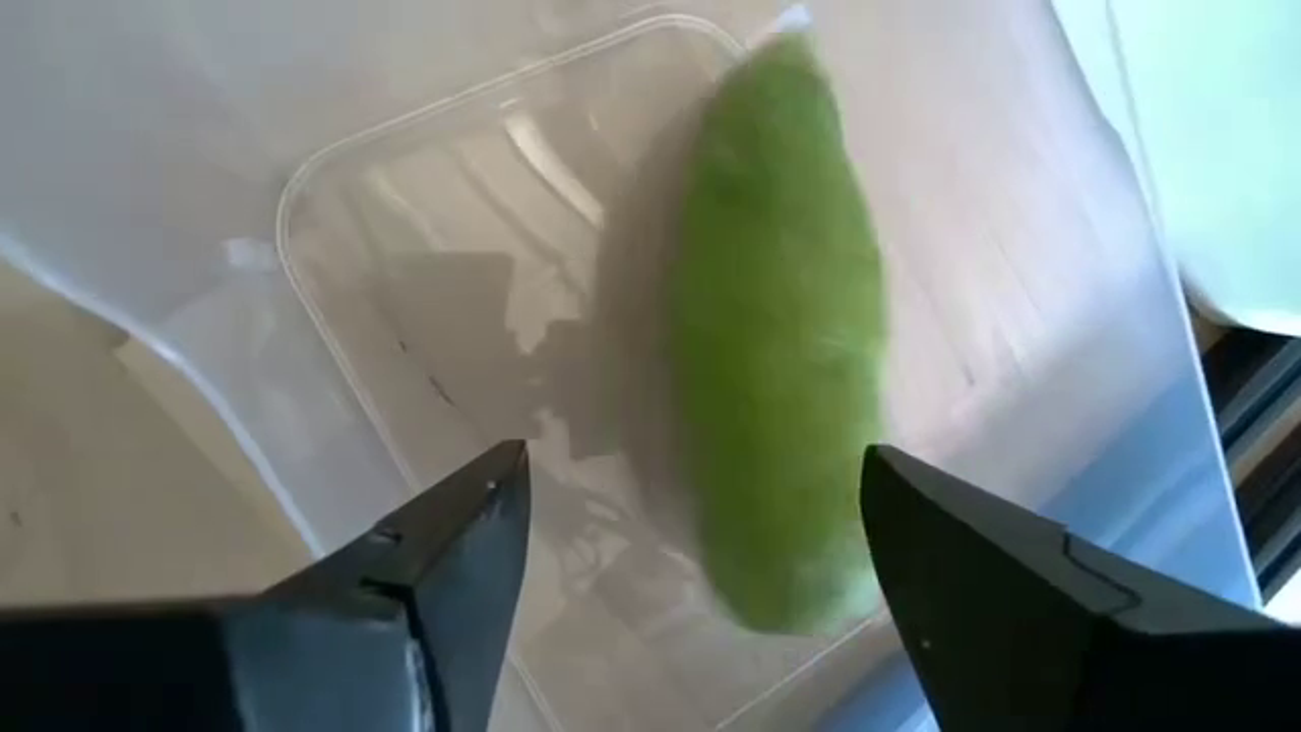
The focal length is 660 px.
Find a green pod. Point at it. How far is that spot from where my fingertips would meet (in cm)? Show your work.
Where the fingertips would meet: at (712, 478), depth ≈ 10.9 cm
Green pod: at (775, 281), depth ≈ 14.5 cm
Ahead = object depth − fingertip depth = 14.5 − 10.9 = 3.6 cm
Right of the fingertips ≈ 1.7 cm
Down from the fingertips ≈ -3.7 cm
Distance = √(ahead² + right² + down²) = √(3.6² + 1.7² + (-3.7)²) = 5.4 cm
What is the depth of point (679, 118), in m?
0.162
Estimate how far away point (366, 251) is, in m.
0.143
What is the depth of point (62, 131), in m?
0.126
